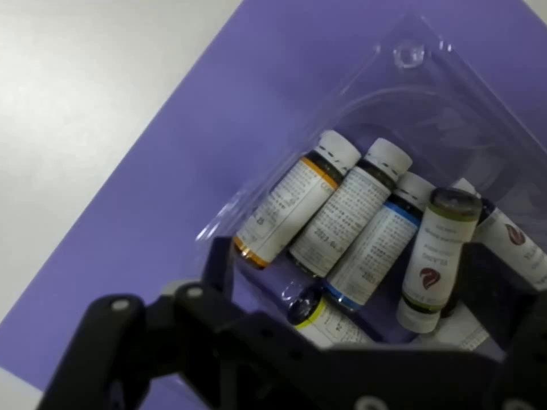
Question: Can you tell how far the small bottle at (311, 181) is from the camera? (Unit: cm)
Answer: Approximately 20.3 cm.

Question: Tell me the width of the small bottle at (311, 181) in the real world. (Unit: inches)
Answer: Around 0.9 in across.

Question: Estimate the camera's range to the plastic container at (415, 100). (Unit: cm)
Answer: It's 22.6 cm away.

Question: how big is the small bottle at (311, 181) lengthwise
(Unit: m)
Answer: Somewhere around 0.076 m.

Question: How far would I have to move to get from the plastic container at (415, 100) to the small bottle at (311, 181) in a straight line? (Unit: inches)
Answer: Just about 3.1 in.

